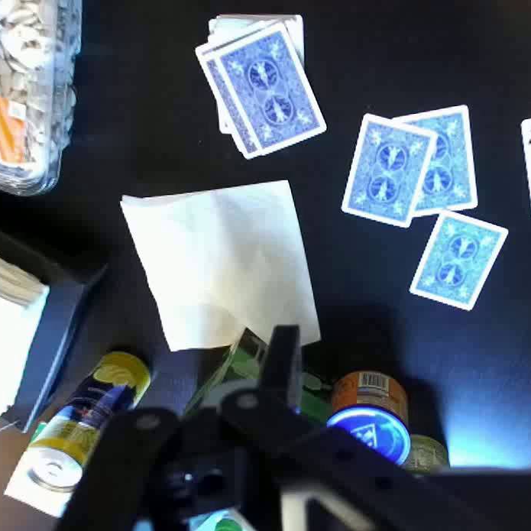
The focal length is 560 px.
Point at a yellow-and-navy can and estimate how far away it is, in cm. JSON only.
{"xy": [108, 394], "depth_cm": 53.4}
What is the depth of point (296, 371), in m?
0.14
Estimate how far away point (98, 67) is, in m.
0.46
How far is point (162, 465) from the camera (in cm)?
9.8
